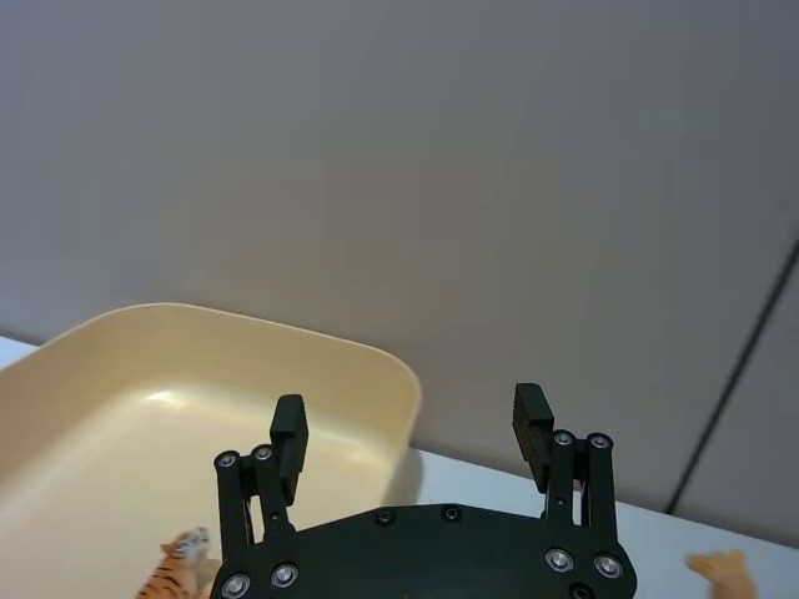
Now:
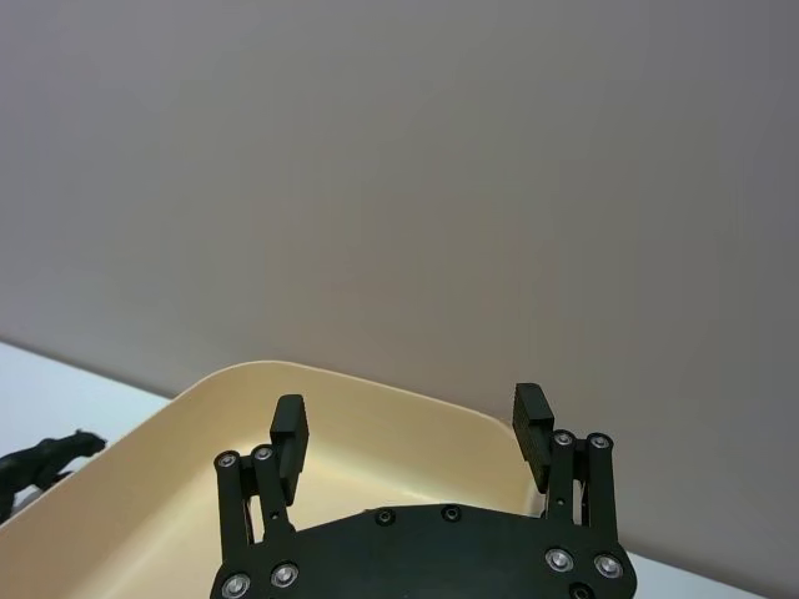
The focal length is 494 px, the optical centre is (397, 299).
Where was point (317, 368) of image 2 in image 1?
[220, 310]
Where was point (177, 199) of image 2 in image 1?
[67, 126]
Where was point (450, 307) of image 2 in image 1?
[349, 242]
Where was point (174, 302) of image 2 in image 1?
[64, 243]
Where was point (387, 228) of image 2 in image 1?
[288, 161]
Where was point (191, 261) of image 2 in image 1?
[84, 197]
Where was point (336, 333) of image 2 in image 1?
[238, 272]
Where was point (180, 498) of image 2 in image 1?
[68, 440]
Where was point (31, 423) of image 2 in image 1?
out of view
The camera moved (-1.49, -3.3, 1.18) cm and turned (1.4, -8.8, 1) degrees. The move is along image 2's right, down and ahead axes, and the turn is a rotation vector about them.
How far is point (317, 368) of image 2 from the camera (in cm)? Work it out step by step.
In image 1: (220, 310)
Lens distortion: small
Without the rotation = (220, 310) rotated by (-1.4, 8.8, -1) degrees = (302, 324)
Disparity in y = 324 - 368 = -44 px
Pixels from centre = 324 - 299 = 25 px
Depth = (focal length * move down - pixels from centre * move ahead) / disparity = (494 * (-3.3) - 25 * 1.18) / (-44) = (-1630.2 - 29.5) / (-44) = -1659.7 / (-44) = 37.7 cm
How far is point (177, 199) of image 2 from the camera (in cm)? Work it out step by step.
In image 1: (67, 126)
Lens distortion: small
Without the rotation = (67, 126) rotated by (-1.4, 8.8, -1) degrees = (167, 158)
Disparity in y = 158 - 199 = -41 px
Pixels from centre = 158 - 299 = -141 px
Depth = (focal length * move down - pixels from centre * move ahead) / disparity = (494 * (-3.3) - (-141) * 1.18) / (-41) = (-1630.2 - (-166.38)) / (-41) = -1463.82 / (-41) = 35.7 cm
